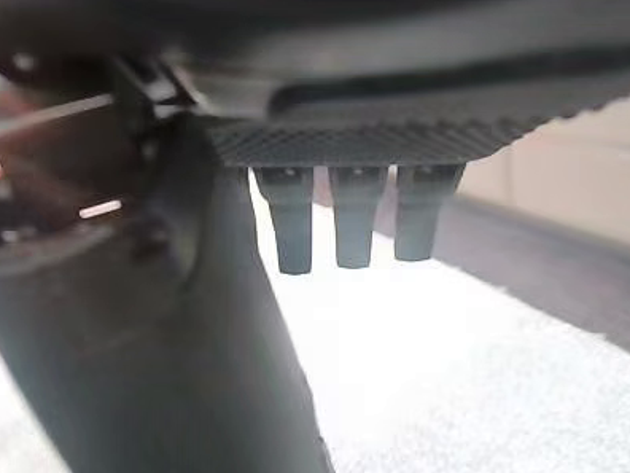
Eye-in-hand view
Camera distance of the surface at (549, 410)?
55.0 centimetres

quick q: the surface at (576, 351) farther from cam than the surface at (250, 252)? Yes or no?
yes

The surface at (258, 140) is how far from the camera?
7.3 centimetres

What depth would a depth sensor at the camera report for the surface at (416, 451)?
55.9 centimetres

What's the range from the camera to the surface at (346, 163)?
8.5 centimetres

